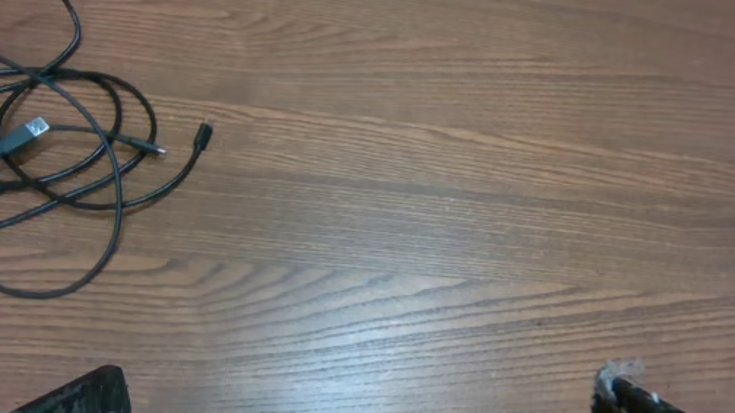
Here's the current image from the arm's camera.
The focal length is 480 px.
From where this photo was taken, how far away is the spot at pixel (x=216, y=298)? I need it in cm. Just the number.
37.4

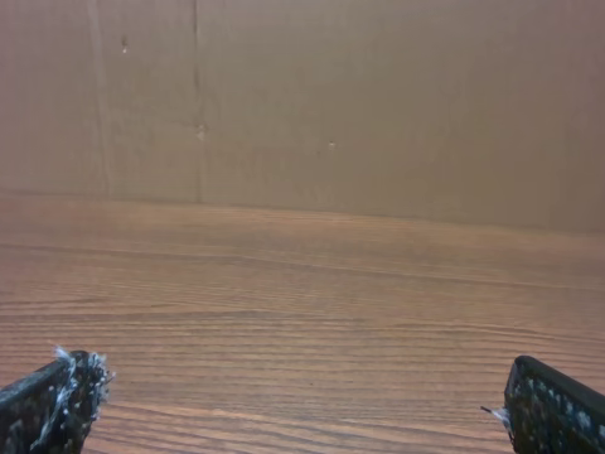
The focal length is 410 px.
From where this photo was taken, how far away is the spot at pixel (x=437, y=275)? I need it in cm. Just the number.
49.5

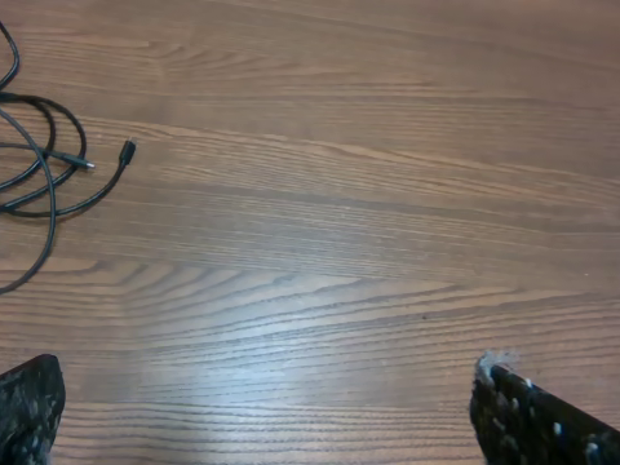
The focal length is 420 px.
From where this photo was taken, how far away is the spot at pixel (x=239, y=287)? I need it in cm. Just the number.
39.3

